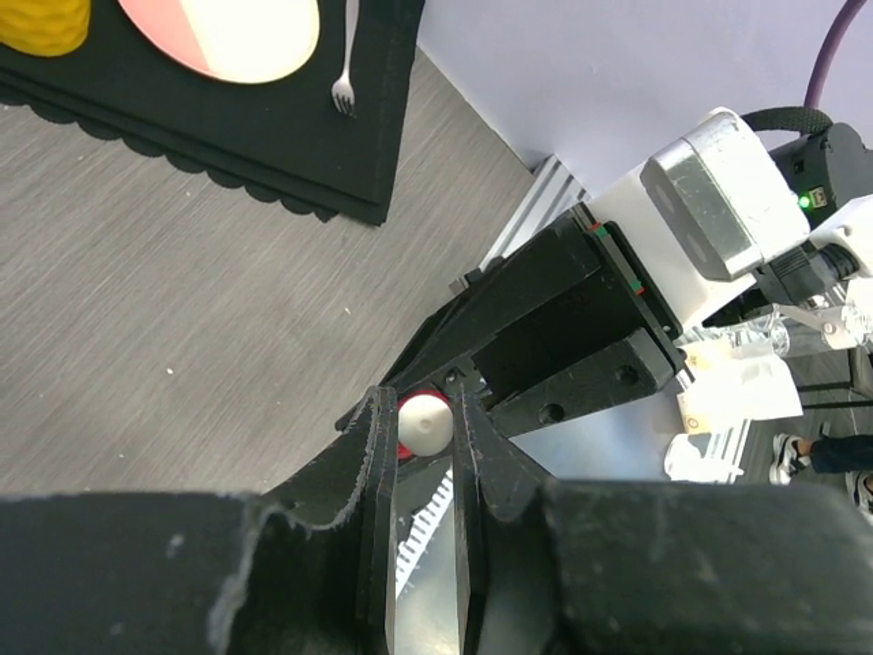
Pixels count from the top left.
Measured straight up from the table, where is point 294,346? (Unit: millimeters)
0 mm

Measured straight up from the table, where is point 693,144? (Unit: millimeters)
459 mm

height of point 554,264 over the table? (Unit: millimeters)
403 mm

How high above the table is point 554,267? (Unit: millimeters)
402 mm

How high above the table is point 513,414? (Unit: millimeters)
372 mm

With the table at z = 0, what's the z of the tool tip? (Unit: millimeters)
404 mm

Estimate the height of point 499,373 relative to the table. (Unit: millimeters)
345 mm

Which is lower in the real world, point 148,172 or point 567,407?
Point 148,172

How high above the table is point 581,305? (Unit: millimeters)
395 mm

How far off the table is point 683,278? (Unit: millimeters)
426 mm

